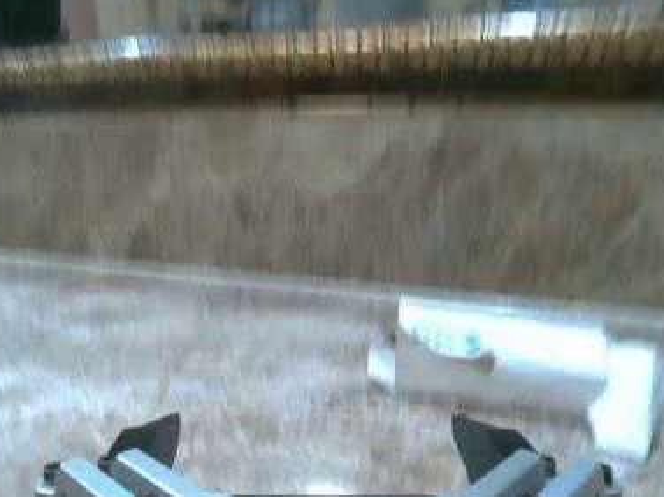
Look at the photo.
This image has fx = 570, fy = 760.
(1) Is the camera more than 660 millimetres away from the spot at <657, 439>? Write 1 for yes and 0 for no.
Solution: 0
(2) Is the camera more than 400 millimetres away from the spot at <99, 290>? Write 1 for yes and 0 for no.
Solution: 1
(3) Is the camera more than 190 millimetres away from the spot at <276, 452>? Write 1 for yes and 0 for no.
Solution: 1
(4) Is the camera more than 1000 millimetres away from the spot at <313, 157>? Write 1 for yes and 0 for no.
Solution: 0
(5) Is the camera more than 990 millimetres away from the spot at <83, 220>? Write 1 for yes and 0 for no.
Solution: 0
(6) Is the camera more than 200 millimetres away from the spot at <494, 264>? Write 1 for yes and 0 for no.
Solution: 1
